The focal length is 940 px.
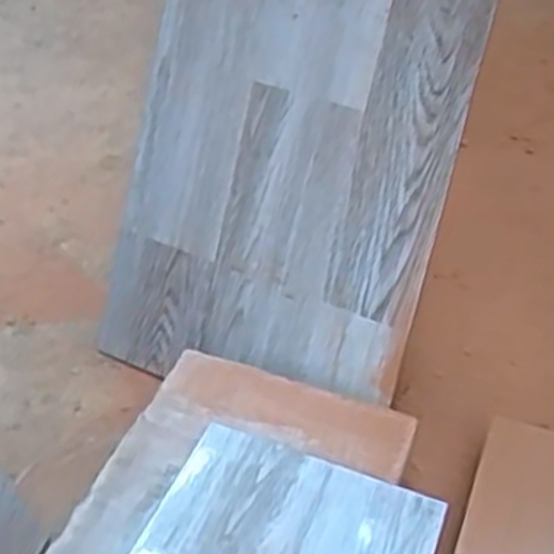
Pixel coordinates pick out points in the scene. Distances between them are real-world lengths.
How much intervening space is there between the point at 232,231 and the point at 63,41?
2.573ft

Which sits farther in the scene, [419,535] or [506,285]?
[506,285]

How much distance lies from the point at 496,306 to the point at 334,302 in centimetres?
28.9

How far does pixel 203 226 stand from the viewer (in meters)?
0.824

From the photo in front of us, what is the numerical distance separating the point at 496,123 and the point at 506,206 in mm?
252

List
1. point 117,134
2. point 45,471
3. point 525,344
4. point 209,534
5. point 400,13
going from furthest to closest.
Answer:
point 117,134, point 525,344, point 45,471, point 400,13, point 209,534

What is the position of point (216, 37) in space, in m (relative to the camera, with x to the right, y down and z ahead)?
(-0.051, -0.202, 0.779)

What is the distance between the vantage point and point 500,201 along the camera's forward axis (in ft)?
3.778

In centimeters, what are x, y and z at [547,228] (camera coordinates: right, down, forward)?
(32.8, -6.0, 114.0)

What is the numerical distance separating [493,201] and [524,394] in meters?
0.313

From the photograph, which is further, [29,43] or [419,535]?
[29,43]

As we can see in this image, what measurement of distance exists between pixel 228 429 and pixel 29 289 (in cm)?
32.6

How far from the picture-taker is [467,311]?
3.293 feet

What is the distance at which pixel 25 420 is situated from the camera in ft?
2.696

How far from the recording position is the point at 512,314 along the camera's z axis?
100.2 centimetres

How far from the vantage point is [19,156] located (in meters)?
1.170

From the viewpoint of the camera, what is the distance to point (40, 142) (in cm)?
122.1

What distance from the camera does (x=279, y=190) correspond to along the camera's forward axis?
78.9 cm

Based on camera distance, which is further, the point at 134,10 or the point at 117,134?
the point at 134,10

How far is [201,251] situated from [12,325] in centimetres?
21.6

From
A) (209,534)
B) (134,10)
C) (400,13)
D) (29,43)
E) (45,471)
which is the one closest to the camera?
(209,534)

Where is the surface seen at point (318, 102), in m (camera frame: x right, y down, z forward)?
(0.034, -0.142, 0.760)

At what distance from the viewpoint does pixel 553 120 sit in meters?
1.384
